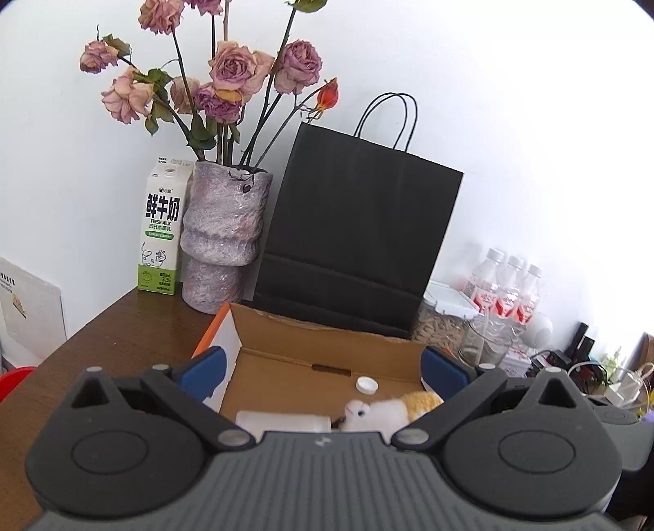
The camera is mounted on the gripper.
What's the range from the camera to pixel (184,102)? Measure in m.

0.385 meters.

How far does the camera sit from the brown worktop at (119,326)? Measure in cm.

36.5 centimeters.

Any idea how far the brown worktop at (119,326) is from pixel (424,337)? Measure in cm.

48.1 centimeters.

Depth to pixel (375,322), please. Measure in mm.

475 millimeters.

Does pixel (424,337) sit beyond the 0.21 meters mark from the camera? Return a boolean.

True

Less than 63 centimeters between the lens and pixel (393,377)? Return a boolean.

True

